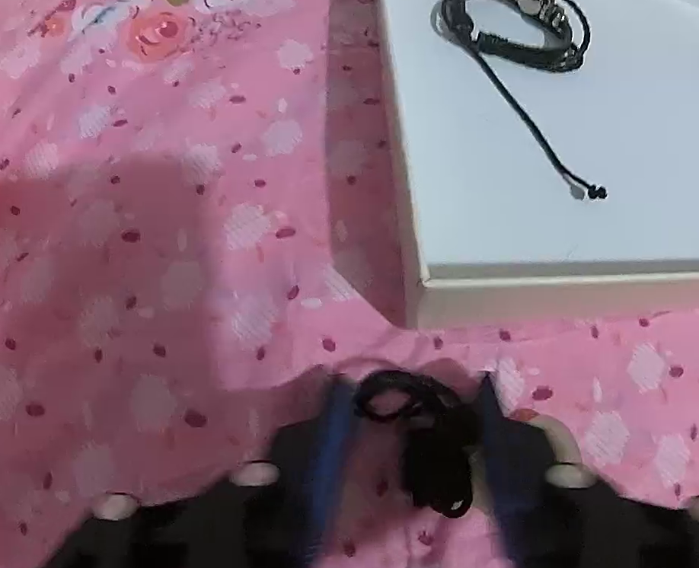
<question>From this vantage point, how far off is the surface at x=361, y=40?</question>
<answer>About 7.5 in from the camera.</answer>
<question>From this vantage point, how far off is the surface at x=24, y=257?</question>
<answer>About 5.5 in from the camera.</answer>
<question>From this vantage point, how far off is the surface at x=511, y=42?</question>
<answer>About 7.1 in from the camera.</answer>
